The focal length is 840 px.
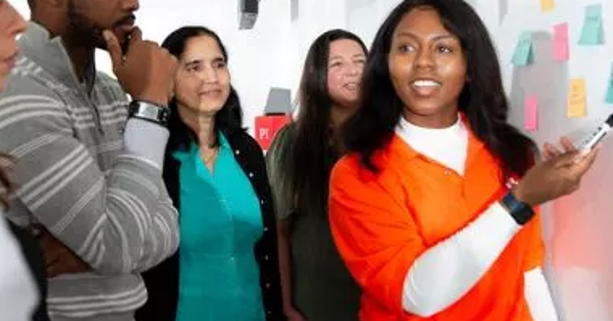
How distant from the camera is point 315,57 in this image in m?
2.44

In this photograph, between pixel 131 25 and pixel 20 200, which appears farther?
pixel 131 25

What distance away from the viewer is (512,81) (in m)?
2.02

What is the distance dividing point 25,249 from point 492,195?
0.90 meters

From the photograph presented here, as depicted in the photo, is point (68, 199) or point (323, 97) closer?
point (68, 199)

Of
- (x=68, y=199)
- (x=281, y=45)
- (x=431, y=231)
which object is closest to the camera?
(x=68, y=199)

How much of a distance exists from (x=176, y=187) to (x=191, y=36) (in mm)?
492

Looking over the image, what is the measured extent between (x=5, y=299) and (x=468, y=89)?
4.49 feet

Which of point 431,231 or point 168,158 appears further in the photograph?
point 168,158

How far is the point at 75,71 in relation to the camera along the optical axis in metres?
1.54

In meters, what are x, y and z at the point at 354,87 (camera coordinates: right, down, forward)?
(0.14, -0.21, 2.45)

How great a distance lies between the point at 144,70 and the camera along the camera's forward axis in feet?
4.90

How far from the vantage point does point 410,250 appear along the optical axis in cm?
148

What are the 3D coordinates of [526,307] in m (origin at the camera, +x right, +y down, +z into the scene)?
(0.42, 0.28, 1.61)

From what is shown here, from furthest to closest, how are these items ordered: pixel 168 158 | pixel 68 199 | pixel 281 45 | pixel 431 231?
pixel 281 45 > pixel 168 158 > pixel 431 231 > pixel 68 199

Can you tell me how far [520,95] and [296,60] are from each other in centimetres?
272

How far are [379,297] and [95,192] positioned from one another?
56cm

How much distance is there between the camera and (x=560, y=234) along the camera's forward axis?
1.76 meters

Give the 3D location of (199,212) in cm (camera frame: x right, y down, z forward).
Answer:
(-27, 13, 214)

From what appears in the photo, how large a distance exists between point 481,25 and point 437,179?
1.15ft

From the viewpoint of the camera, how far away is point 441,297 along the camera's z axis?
141 centimetres

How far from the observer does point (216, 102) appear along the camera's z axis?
230 centimetres

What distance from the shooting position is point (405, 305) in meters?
1.46
